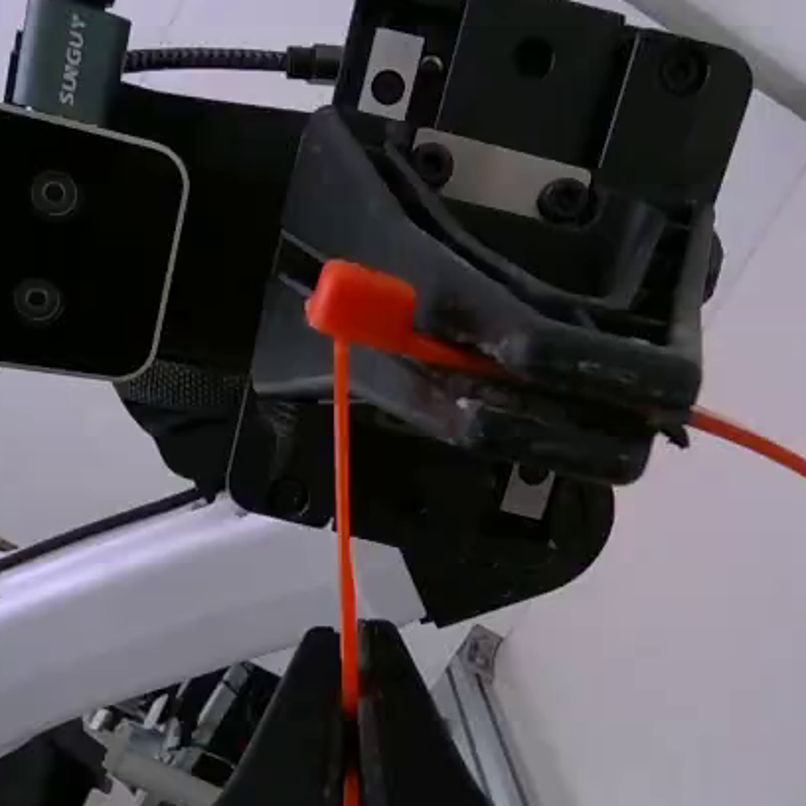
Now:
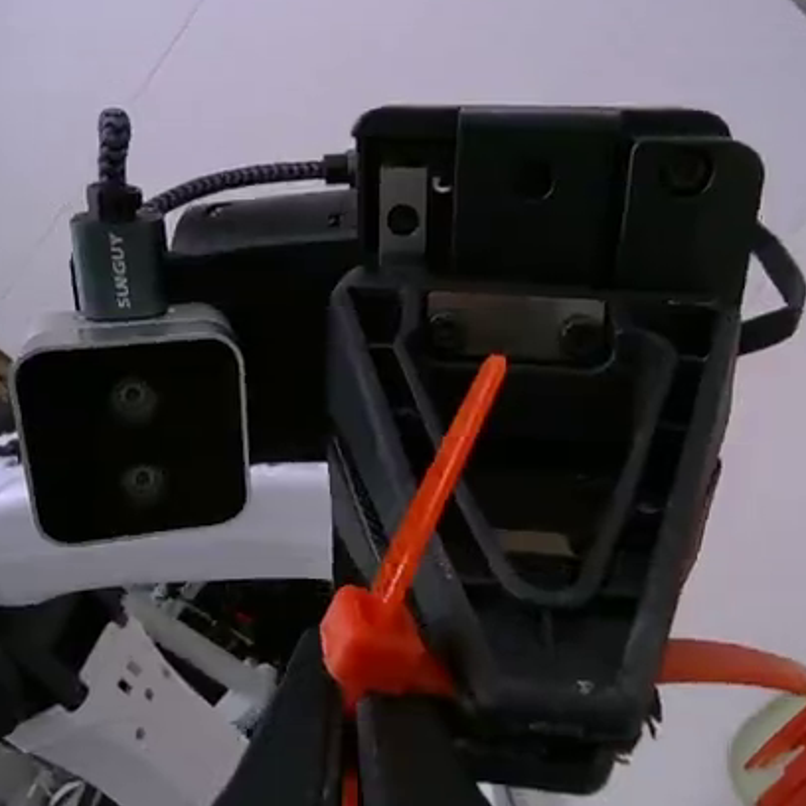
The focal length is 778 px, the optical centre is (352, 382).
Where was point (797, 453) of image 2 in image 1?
[803, 487]
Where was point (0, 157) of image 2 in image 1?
out of view
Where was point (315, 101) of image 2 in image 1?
hidden
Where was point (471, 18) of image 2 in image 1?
hidden
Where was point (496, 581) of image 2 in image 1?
on the gripper
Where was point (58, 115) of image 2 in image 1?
out of view
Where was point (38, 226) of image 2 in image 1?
out of view
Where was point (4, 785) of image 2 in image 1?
out of view
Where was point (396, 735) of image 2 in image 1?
on the gripper
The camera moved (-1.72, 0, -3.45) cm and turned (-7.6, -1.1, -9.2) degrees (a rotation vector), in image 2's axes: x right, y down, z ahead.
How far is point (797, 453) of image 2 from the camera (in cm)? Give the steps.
Match in image 1: (803, 487)
Lens distortion: small
Corrected for the turn = (803, 487) rotated by (7.6, 1.1, 9.2) degrees = (802, 456)
Disparity in x = 802 - 797 = 5 px, too small to triangulate
Depth by eye: about 59.6 cm
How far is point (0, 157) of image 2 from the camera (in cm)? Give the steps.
Match in image 1: out of view, so can't triangulate
Depth by eye: about 77.5 cm
